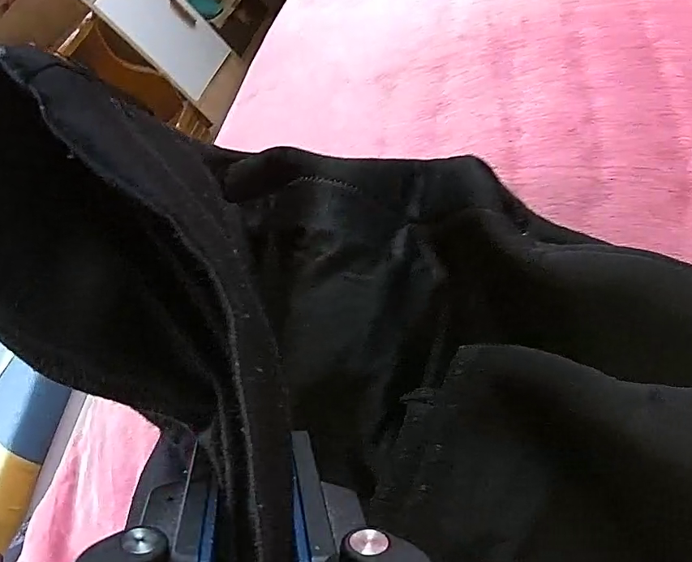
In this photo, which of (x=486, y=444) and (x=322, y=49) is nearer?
(x=486, y=444)

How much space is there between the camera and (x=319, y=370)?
0.685 feet

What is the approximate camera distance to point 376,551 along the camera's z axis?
7.5 centimetres

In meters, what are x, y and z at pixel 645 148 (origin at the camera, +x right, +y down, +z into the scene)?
(0.165, -0.072, 0.228)

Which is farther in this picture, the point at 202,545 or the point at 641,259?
the point at 641,259

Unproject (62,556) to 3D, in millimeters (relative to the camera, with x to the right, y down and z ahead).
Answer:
(-192, 196, 270)

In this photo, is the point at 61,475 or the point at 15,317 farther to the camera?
the point at 61,475

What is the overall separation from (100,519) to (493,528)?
269mm

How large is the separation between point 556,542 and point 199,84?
1.634 meters

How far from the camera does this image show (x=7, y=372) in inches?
29.21

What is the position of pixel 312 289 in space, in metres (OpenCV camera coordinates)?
(-0.015, 0.004, 0.220)

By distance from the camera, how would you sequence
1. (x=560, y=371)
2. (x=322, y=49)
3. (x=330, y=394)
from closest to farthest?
(x=560, y=371) → (x=330, y=394) → (x=322, y=49)

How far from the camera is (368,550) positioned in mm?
75

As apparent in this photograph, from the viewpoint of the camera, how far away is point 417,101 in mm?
334

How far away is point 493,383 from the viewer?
0.572 ft

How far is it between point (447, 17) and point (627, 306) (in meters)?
0.308

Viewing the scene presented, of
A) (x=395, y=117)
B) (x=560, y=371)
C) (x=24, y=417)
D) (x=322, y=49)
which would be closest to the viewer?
(x=560, y=371)

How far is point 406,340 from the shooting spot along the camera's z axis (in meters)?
0.206

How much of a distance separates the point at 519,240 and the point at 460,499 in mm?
100

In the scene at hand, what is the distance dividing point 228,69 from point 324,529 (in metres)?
1.762

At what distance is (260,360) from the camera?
92mm

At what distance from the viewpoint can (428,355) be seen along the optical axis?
0.202 m

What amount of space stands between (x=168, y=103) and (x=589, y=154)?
1371 mm
